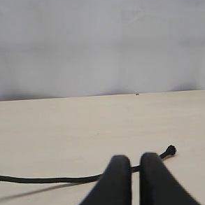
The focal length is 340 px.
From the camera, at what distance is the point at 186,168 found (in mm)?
499

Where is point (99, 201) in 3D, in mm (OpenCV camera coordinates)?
(-1, 24, 84)

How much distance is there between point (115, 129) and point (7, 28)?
0.954 ft

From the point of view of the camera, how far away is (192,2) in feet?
2.251

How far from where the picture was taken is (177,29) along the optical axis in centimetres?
70.8

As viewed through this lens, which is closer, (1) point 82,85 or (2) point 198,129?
(2) point 198,129

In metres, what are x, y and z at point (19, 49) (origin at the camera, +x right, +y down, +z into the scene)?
(-0.166, -0.107, 0.703)

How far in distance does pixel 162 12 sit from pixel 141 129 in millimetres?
248

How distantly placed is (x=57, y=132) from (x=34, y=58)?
0.604 feet

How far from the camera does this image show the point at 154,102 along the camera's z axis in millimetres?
715

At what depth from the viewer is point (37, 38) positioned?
0.696 meters

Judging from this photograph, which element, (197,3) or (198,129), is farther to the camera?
(197,3)

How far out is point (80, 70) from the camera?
2.390ft

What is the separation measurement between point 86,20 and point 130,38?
0.314 ft

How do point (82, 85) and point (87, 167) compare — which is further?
point (82, 85)

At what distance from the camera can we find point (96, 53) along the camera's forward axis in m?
0.715

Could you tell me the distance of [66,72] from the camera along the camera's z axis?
0.729 m
